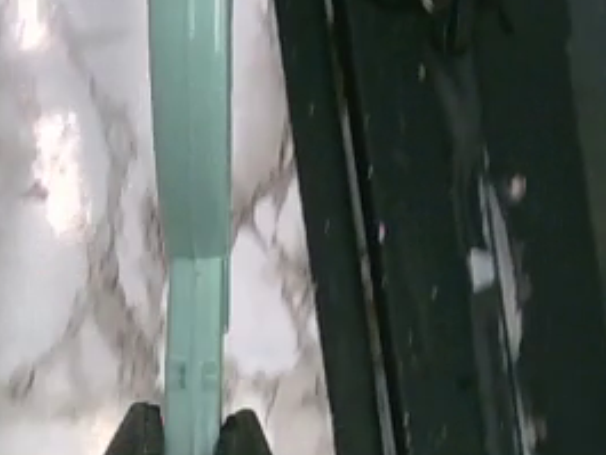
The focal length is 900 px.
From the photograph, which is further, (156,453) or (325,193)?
(325,193)

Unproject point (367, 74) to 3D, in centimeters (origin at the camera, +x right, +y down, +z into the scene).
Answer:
(2.7, -6.5, 39.8)

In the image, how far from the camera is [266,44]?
1.226 feet

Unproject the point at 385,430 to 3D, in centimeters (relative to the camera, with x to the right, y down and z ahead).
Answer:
(3.5, 8.8, 38.2)

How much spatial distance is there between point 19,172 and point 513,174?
0.740 ft

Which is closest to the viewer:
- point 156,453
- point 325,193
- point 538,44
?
point 156,453

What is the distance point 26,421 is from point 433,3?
9.75 inches

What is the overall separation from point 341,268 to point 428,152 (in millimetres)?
68

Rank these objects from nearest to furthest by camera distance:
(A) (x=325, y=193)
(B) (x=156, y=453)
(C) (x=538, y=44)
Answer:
(B) (x=156, y=453)
(A) (x=325, y=193)
(C) (x=538, y=44)

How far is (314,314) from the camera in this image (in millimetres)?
369

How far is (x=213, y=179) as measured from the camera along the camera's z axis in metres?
0.119

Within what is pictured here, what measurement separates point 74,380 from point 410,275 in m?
0.156

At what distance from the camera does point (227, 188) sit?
12.2 cm

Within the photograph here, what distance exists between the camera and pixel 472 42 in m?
0.420

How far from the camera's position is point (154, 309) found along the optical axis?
334mm

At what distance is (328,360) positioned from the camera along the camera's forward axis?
37.3 centimetres

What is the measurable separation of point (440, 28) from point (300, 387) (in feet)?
0.572

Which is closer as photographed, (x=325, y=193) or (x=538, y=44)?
(x=325, y=193)

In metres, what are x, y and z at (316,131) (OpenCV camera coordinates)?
(0.005, -0.040, 0.388)

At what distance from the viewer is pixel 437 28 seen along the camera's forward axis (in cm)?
41.6

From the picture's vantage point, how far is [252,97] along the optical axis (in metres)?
0.367
